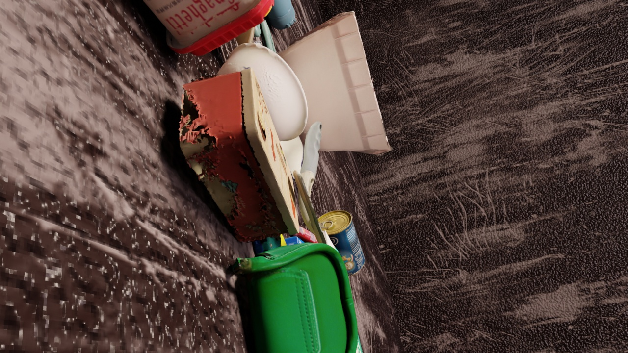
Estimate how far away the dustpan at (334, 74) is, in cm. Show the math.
Opposite edges: (339, 13), (377, 154)
Real size ≈ 25.8 cm
Size in pixels = √((377 − 339)² + (154 − 13)²) = 146 px
Focal length ≈ 450 px
Depth = focal length × real size / size in pixels = 450 × 25.8 / 146 = 79.5 cm
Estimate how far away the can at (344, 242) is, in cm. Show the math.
Opposite edges: (327, 212), (361, 268)
Real size ≈ 12.9 cm
Size in pixels = √((361 − 327)² + (268 − 212)²) = 66 px
Depth = focal length × real size / size in pixels = 450 × 12.9 / 66 = 88.0 cm
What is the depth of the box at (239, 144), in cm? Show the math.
Opposite edges: (206, 78), (264, 239)
Real size ≈ 16.2 cm
Size in pixels = √((264 − 206)² + (239 − 78)²) = 171 px
Depth = focal length × real size / size in pixels = 450 × 16.2 / 171 = 42.6 cm
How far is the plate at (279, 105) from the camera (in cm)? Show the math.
Opposite edges: (239, 45), (300, 169)
Real size ≈ 20.1 cm
Size in pixels = √((300 − 239)² + (169 − 45)²) = 138 px
Depth = focal length × real size / size in pixels = 450 × 20.1 / 138 = 65.5 cm
